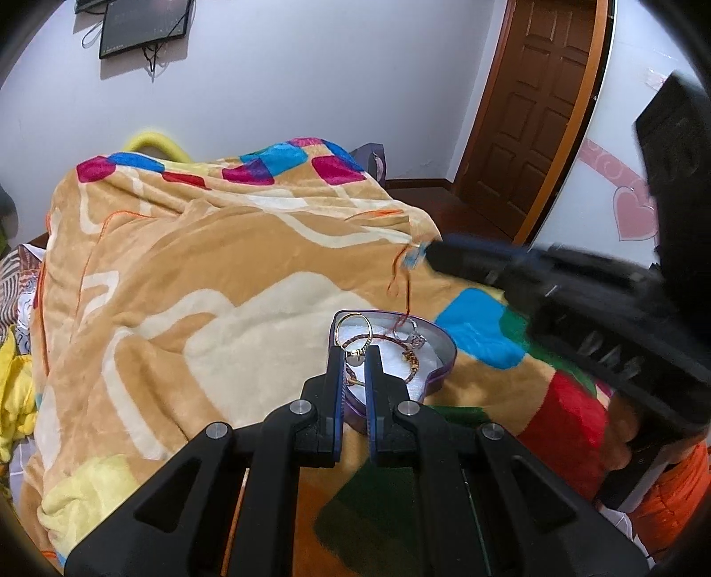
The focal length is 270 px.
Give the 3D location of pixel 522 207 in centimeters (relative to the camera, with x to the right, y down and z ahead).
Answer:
(112.6, -53.0, 154.2)

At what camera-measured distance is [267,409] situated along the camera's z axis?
0.174 meters

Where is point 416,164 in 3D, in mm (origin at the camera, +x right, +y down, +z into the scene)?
(435, -880, 1801)

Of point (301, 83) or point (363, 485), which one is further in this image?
point (301, 83)

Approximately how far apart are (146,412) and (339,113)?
4.952ft

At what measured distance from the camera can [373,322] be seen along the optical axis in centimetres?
22.4

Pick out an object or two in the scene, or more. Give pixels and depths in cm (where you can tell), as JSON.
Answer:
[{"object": "patchwork blanket", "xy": [186, 284], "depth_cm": 22.1}, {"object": "gold hoop earring", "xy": [354, 329]}, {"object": "purple heart-shaped tin", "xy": [438, 361], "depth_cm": 19.3}]

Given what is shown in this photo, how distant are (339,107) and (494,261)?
1.471 metres

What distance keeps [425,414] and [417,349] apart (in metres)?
0.135

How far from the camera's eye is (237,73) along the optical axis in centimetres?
84.3

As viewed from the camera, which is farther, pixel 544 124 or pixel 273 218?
pixel 544 124

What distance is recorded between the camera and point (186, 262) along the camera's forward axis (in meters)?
0.231

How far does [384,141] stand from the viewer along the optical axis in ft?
5.015

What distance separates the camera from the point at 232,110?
0.966 m

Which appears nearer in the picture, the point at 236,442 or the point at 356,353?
the point at 236,442

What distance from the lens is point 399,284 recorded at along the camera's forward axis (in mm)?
288

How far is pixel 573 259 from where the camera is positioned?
0.346 ft

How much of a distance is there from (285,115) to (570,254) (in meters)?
1.382
